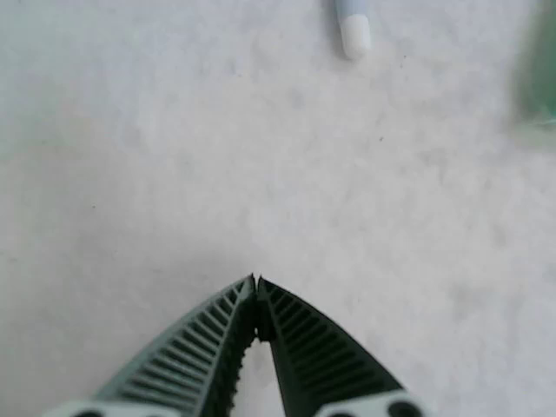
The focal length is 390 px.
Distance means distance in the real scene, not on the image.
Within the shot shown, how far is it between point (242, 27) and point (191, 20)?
0.021m

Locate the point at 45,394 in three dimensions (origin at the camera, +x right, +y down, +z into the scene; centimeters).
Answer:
(-8.4, 7.1, 14.8)

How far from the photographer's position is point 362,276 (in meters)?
0.146

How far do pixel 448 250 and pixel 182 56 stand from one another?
12.7 cm

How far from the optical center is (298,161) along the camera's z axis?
15.2 cm

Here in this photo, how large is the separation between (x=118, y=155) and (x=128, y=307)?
58 millimetres

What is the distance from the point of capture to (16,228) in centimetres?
15.4

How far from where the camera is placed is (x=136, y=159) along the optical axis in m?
0.154

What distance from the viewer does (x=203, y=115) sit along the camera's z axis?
15.5 cm

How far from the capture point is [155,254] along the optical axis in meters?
0.150

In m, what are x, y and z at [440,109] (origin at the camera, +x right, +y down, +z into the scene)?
(0.065, -0.036, 0.151)

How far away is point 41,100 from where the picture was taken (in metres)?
0.158

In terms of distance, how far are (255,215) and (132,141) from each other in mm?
57

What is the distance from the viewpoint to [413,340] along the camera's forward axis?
14.3 centimetres

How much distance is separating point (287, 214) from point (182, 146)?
49 mm

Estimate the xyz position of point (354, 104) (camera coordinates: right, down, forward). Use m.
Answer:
(0.033, -0.039, 0.153)

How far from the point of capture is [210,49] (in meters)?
0.158

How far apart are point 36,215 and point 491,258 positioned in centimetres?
17.3
